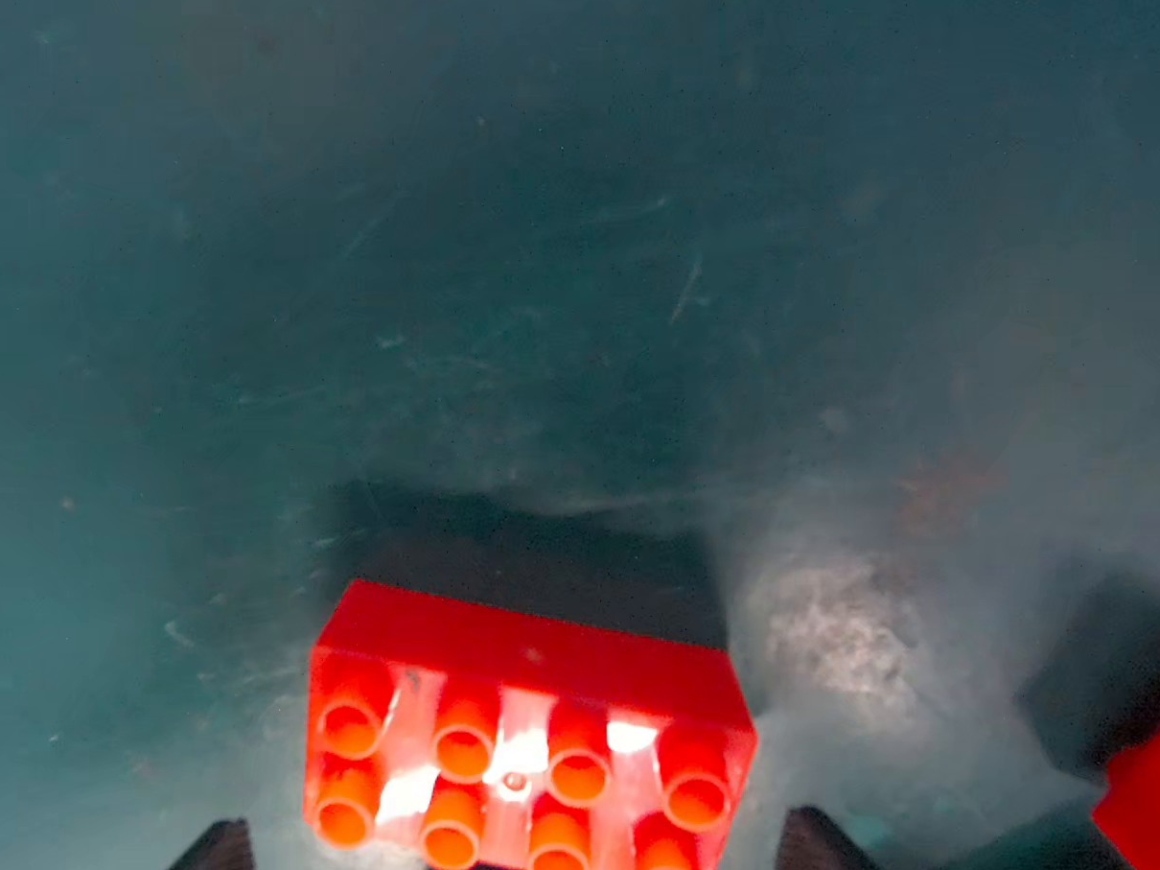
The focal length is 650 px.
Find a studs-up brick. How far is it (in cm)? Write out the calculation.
Location: (522, 741)
Opposite edges: (309, 703), (742, 795)
Span in pixels = sqrt((742 - 309)**2 + (795 - 703)**2) = 443 px
True span ~ 6.0 cm
Distance from the camera = focal length * true span / span in pixels = 650 * 6.0 / 443 = 8.8 cm
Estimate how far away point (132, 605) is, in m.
0.114
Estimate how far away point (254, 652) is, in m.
0.115
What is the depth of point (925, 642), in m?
0.101
